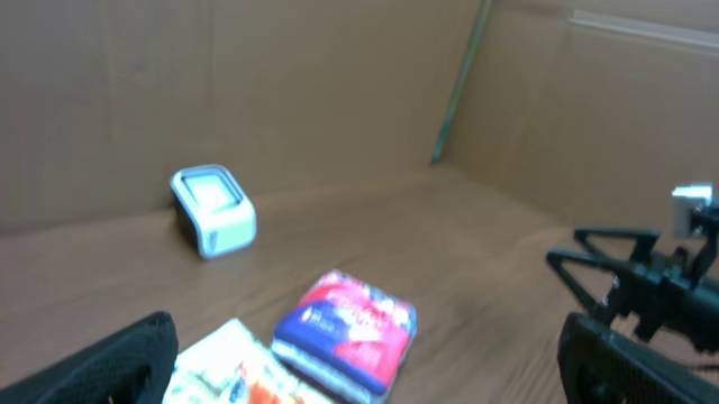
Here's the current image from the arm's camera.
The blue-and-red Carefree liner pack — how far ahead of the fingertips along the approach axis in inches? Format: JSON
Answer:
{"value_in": 8.4}
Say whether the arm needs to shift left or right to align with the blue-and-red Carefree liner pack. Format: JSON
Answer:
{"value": "left"}
